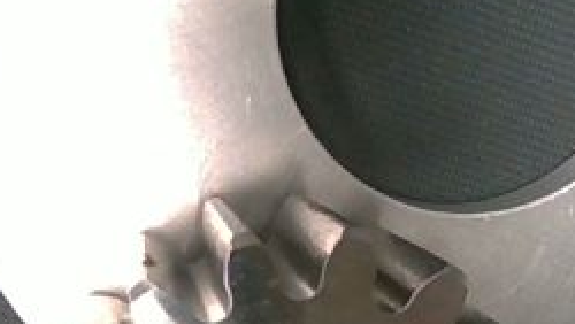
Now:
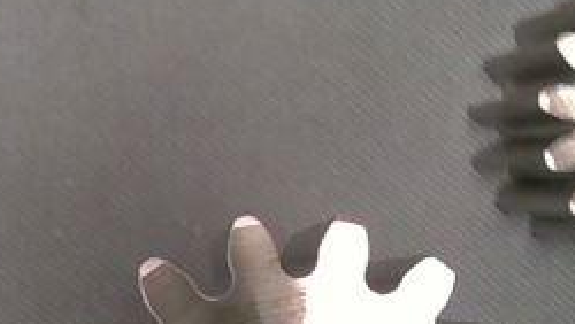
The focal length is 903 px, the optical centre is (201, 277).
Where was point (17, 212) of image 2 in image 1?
out of view
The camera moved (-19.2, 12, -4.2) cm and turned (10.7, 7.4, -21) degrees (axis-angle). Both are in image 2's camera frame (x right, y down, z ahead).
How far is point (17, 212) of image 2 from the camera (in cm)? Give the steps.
Same point in image 1: out of view, so can't triangulate
Estimated depth ≈ 14.9 cm
